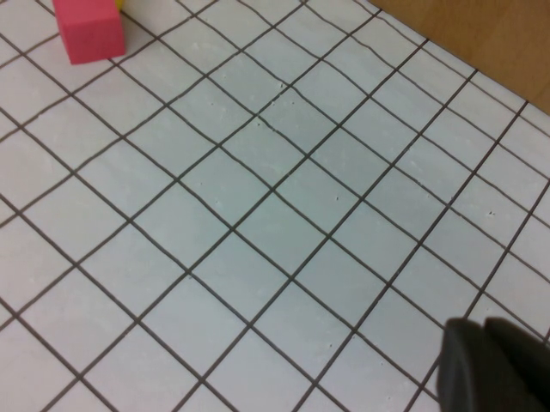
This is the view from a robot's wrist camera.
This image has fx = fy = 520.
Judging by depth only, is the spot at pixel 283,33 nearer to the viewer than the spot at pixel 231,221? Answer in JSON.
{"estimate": false}
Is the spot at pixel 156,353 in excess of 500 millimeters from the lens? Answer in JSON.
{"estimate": false}
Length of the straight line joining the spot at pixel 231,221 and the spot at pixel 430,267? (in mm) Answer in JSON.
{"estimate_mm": 130}
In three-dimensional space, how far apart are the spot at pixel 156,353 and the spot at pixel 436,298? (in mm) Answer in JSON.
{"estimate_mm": 171}
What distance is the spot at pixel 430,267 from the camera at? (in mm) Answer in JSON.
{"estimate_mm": 335}
